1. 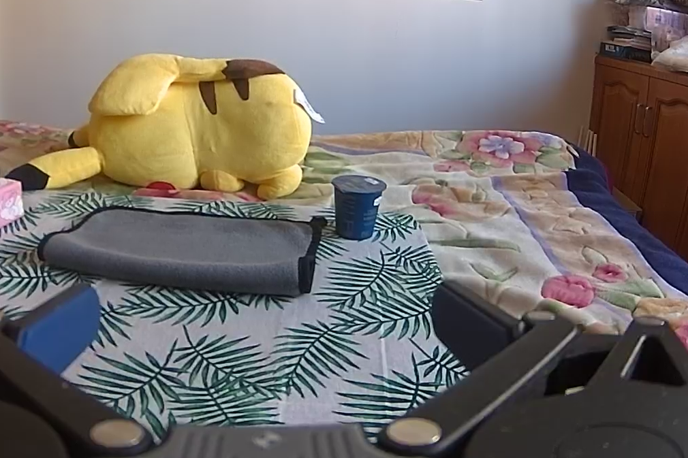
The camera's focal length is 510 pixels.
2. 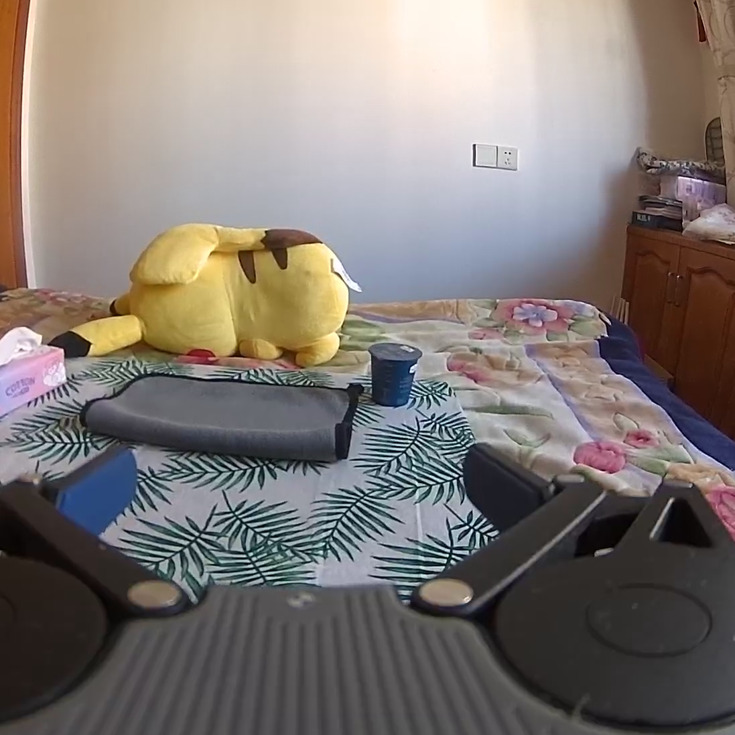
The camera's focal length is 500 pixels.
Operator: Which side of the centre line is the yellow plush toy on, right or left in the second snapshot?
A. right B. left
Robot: B. left
